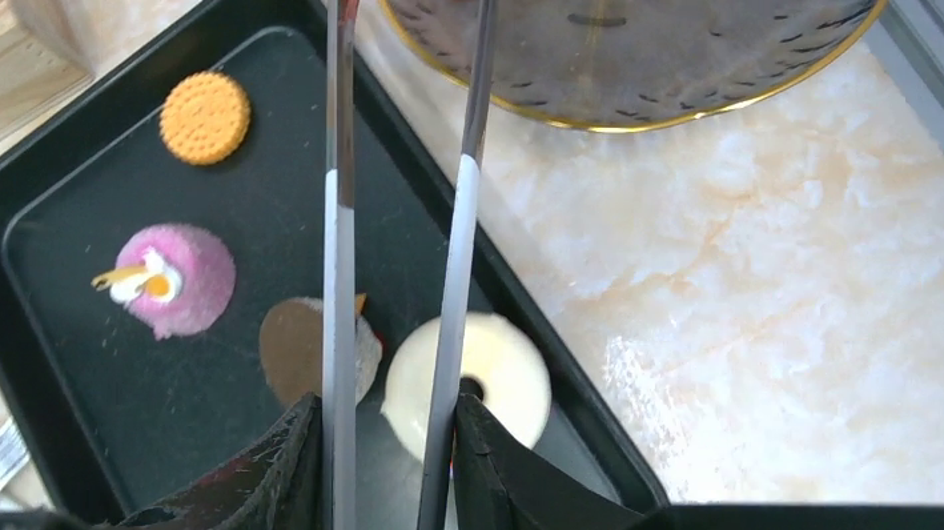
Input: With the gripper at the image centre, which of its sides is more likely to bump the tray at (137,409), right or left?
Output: left
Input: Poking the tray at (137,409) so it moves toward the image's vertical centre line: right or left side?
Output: left
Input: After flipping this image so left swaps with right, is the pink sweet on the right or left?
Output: right
